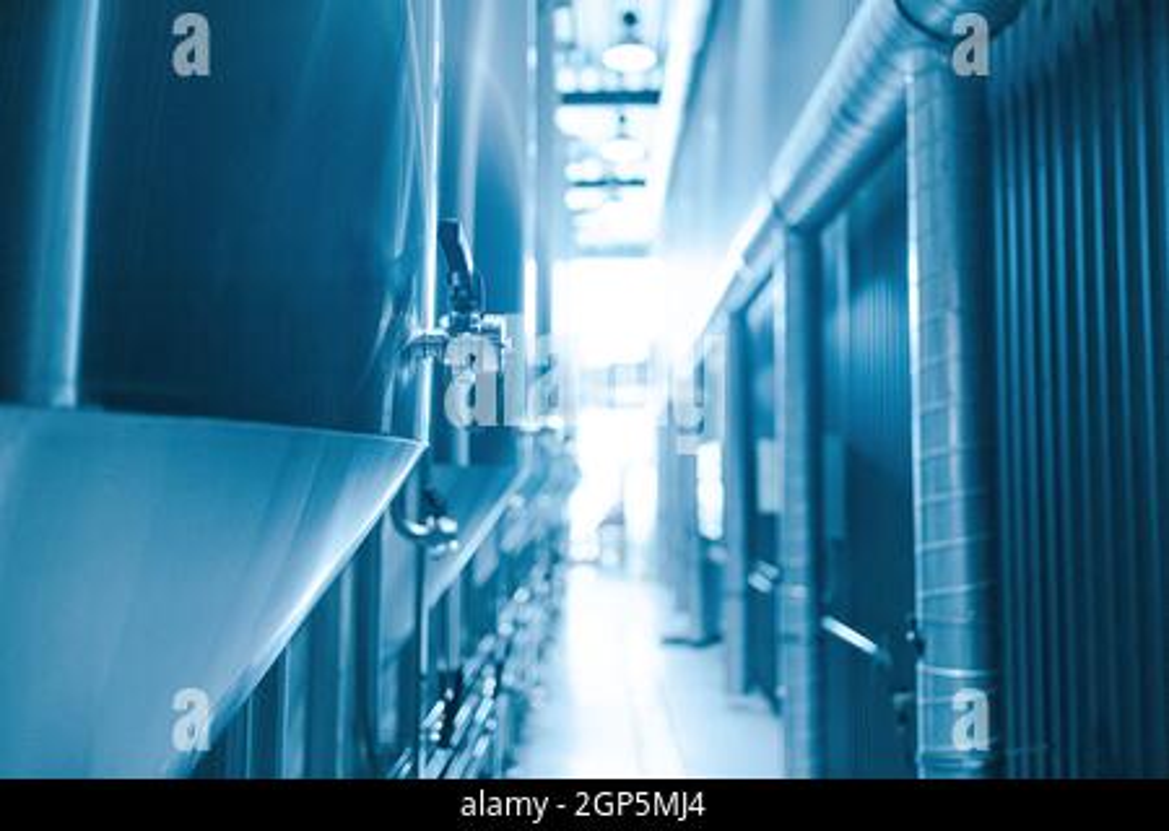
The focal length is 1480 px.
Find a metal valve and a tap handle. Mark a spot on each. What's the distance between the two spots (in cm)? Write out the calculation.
Metal valve: at (466, 318), depth ≈ 166.1 cm
Tap handle: at (461, 268), depth ≈ 168.2 cm
Gap across the image ≈ 5.8 cm
Depth gap = 168.2 - 166.1 = 2.1 cm
Total distance = sqrt(gap across the image^2 + depth gap^2) = sqrt(5.8^2 + 2.1^2) = 6.2 cm
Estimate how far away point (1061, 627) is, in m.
2.122
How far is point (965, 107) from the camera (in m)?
2.108
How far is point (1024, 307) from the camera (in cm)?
220.2
